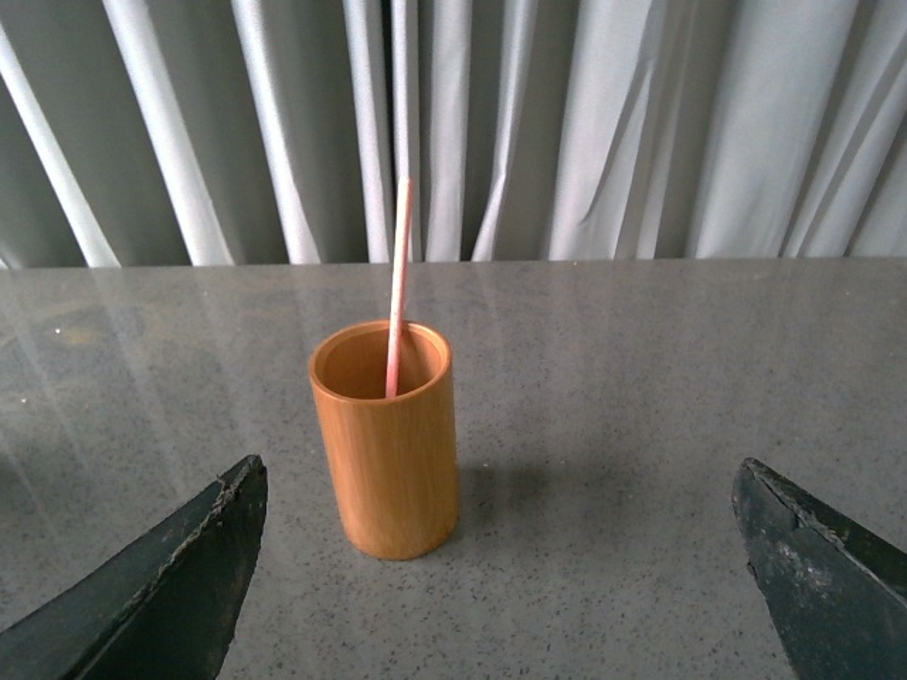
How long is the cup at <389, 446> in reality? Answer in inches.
5.9 inches.
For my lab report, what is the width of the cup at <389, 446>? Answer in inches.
2.9 inches.
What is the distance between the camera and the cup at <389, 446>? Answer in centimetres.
30.2 centimetres.
